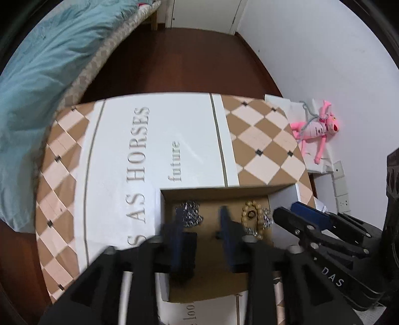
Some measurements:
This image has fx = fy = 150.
Q: What's the spatial distance between the tablecloth at (149, 150) and pixel (120, 199) in centimeters? Number only.
A: 9
Q: Which would the camera see as farther away: the tablecloth at (149, 150) or the open cardboard box at (219, 191)?
A: tablecloth
Q: Depth estimate for pixel (236, 217), please. I need it in centimeters. Number only.
A: 22
Q: Compute the norm of the vector from pixel (252, 103) to the open cardboard box at (219, 191). I need it in centimeters. Number only.
A: 24
Q: What's the camera's distance to pixel (186, 101) in centimeters? Number only.
A: 28
